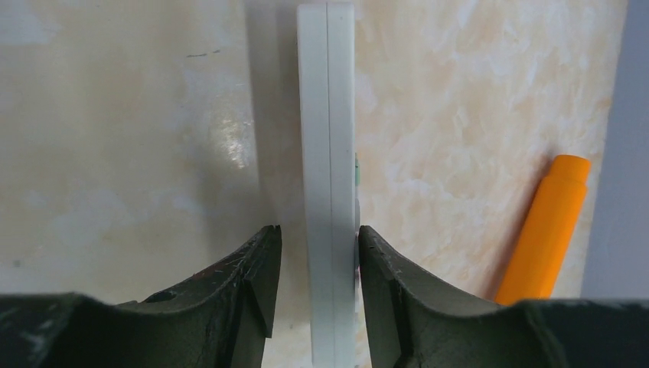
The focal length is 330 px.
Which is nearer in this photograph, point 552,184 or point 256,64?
point 256,64

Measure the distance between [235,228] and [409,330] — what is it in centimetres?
9.7

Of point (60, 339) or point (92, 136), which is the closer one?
point (60, 339)

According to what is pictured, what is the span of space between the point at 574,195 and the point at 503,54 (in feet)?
0.41

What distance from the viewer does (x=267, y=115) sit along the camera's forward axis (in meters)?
0.14

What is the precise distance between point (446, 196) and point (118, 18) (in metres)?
0.19

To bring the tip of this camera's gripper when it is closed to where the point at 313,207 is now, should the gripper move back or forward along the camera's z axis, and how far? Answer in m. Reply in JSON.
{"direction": "back", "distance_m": 0.026}

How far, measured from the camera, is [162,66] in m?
0.12

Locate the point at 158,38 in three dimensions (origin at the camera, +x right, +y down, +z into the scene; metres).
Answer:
(-0.058, -0.051, 0.114)

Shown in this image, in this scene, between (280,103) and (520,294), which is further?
(520,294)

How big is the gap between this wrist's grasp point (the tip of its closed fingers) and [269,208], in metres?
0.02

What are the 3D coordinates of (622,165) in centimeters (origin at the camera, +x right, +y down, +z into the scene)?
(31.1, -2.2, 34.1)

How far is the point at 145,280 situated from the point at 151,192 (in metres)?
0.04

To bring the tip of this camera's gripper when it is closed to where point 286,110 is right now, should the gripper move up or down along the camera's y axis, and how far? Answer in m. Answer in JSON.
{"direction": "up", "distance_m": 0.054}

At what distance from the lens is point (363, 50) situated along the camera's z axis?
0.16m

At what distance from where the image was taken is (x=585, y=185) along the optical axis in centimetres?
25.4

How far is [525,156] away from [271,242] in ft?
0.72

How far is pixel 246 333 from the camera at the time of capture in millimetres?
92

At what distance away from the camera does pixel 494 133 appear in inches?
8.90

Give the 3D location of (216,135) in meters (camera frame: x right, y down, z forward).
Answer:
(-0.043, -0.020, 0.131)

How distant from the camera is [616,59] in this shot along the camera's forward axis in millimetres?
299

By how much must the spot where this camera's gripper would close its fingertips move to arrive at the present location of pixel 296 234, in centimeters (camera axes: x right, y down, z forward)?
(-1.0, 0.3, 1.1)

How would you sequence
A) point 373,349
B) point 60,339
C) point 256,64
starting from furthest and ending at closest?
point 256,64 → point 373,349 → point 60,339

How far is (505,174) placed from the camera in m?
0.24

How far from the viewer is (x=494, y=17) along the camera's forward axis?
201 millimetres

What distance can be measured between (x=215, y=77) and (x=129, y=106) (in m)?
0.03

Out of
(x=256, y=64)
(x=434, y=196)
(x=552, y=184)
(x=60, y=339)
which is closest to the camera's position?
(x=60, y=339)
